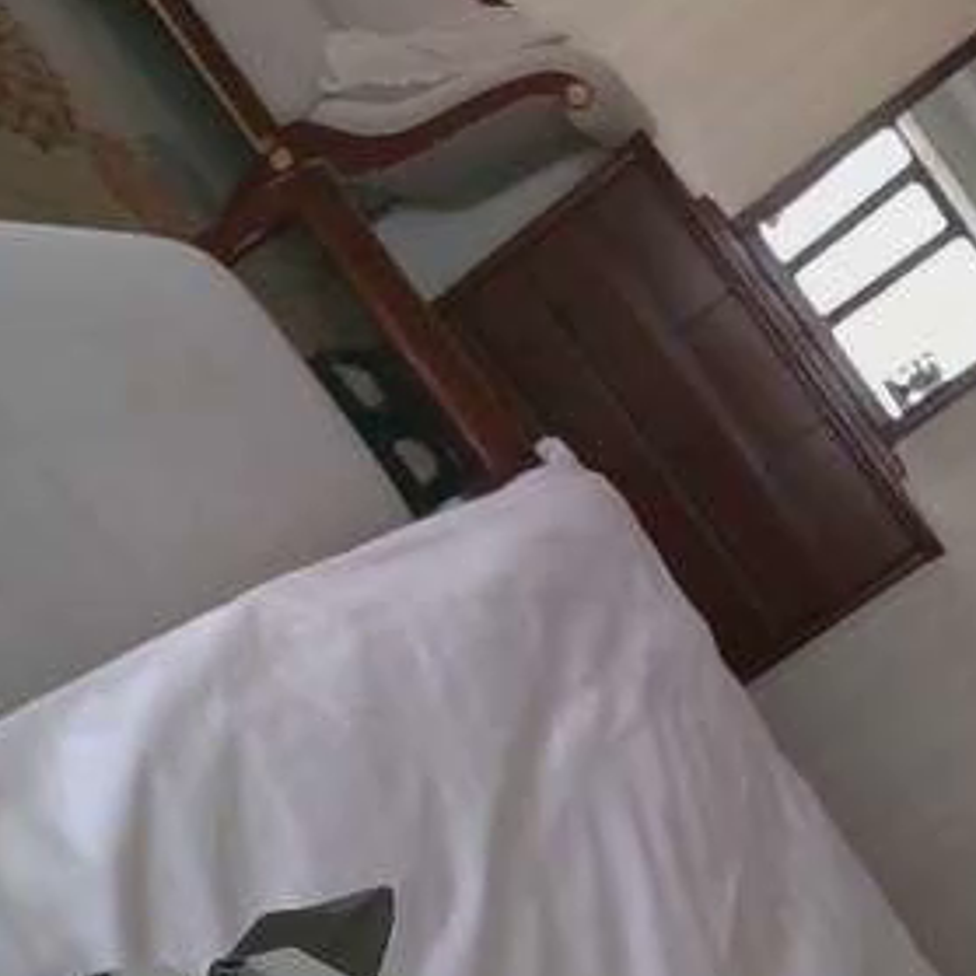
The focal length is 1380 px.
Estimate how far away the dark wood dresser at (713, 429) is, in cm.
315.2
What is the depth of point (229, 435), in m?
1.327
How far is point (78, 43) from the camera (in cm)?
289.4
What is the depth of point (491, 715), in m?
0.990
